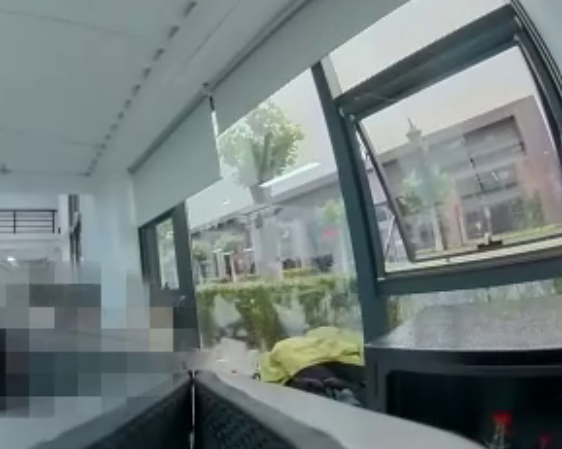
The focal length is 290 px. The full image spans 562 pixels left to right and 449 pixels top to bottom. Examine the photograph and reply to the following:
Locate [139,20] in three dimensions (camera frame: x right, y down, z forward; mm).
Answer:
(-857, -1391, 1569)

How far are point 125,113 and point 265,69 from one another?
1.612m

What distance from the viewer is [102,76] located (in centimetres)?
193.1

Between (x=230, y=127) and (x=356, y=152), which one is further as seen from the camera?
(x=230, y=127)

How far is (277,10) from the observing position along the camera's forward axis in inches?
59.70

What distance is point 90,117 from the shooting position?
236.5 cm

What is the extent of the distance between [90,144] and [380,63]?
3.017 meters

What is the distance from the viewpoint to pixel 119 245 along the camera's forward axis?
2910 millimetres

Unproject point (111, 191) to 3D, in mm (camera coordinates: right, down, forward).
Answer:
(-1935, -400, 3006)

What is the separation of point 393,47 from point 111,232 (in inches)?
124.14

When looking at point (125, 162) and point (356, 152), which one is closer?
point (356, 152)

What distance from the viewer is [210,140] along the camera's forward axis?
202.5 centimetres

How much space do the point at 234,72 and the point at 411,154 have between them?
122.2 centimetres

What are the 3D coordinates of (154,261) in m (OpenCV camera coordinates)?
(-1.346, 0.409, 2.952)

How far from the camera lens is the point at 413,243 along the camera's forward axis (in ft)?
4.565

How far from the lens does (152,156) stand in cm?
271.4

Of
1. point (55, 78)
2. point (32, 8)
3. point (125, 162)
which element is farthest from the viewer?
point (125, 162)

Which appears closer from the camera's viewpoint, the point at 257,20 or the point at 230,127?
the point at 257,20

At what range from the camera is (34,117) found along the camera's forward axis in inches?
79.70

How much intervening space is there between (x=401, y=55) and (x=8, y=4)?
7.102 ft

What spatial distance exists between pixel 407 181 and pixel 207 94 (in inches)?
59.32

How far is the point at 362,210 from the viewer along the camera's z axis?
1.343m

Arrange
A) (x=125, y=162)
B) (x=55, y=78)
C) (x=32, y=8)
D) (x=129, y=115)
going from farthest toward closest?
(x=125, y=162) → (x=129, y=115) → (x=55, y=78) → (x=32, y=8)
